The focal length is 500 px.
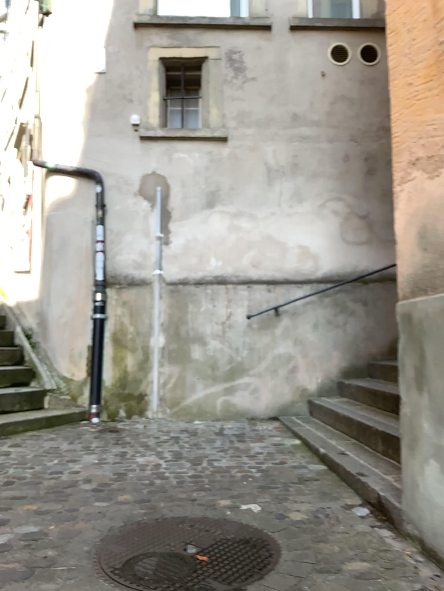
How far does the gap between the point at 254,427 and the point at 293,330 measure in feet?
3.69

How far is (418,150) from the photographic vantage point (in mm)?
1945

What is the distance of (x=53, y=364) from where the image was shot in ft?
15.6

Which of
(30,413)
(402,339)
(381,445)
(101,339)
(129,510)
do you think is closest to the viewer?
(402,339)

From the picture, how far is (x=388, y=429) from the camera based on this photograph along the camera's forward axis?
3066 millimetres

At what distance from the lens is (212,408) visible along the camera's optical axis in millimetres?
4621

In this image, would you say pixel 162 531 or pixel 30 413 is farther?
pixel 30 413

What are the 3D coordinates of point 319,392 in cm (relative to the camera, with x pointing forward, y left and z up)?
(464, -90, -92)

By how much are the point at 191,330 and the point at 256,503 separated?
255 centimetres

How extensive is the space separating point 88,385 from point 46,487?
201 centimetres

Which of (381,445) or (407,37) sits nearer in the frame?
(407,37)

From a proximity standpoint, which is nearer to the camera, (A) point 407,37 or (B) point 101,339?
(A) point 407,37

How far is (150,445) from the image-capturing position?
11.5 ft

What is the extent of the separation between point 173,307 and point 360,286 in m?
1.87

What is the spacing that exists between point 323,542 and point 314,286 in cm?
322

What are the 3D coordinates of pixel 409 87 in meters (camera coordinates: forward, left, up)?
(2.03, -0.76, 0.84)

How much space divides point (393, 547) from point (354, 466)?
875mm

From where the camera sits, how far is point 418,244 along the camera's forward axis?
6.26 feet

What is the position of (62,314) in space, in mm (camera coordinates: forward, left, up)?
(4859, 1568, -198)

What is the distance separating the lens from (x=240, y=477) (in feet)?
9.17

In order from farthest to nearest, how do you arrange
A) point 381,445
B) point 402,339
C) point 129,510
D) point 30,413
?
point 30,413, point 381,445, point 129,510, point 402,339

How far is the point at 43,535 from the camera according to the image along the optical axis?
207 cm

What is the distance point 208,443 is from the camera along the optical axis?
3.57 meters
